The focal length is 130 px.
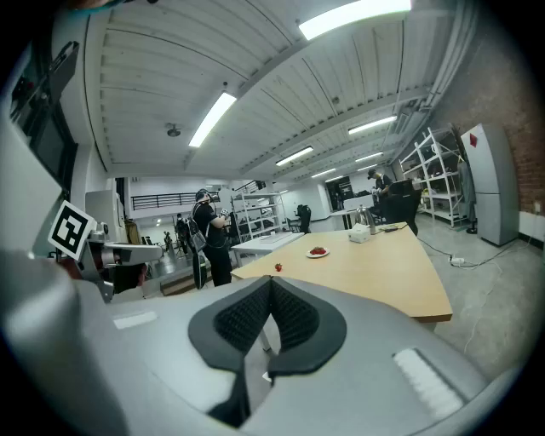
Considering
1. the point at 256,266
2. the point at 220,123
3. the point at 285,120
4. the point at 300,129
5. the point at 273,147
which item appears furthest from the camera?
the point at 273,147

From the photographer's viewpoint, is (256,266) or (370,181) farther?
(370,181)

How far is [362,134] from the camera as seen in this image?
3.234m

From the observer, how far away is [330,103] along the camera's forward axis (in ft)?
6.266

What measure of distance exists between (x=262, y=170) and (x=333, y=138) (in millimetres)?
2734

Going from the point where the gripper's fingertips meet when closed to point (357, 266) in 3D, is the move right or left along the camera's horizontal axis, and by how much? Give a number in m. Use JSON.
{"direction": "right", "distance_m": 0.385}

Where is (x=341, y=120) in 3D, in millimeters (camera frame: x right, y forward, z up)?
(1491, 2252, 2064)

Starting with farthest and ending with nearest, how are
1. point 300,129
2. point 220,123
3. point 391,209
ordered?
1. point 300,129
2. point 220,123
3. point 391,209

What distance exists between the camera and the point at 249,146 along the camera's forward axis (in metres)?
2.987

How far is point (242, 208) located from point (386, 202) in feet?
11.650

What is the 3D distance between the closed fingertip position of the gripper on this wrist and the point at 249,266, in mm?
792

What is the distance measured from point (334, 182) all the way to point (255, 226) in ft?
12.138

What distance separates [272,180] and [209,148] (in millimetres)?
3057

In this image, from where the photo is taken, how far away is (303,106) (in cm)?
195.1

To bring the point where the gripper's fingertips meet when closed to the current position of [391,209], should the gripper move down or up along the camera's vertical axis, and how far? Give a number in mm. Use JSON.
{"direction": "up", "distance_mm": 122}

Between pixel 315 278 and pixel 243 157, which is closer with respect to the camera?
pixel 315 278

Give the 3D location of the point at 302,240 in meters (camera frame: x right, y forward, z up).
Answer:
(0.290, 1.216, -0.247)

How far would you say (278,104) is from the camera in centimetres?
182.9

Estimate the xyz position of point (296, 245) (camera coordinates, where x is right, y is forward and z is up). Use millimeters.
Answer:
(209, 1089, -266)

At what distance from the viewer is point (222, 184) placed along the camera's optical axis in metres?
5.068

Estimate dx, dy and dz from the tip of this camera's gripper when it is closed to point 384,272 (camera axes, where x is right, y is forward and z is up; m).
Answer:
(0.431, 0.268, -0.167)

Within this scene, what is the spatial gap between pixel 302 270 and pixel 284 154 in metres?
3.742

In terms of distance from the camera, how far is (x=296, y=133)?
9.310ft

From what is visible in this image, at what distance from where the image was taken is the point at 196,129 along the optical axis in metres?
1.543

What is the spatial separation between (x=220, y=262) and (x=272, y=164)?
12.741 ft

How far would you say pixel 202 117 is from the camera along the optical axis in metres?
1.716

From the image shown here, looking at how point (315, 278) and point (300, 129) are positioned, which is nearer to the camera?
point (315, 278)
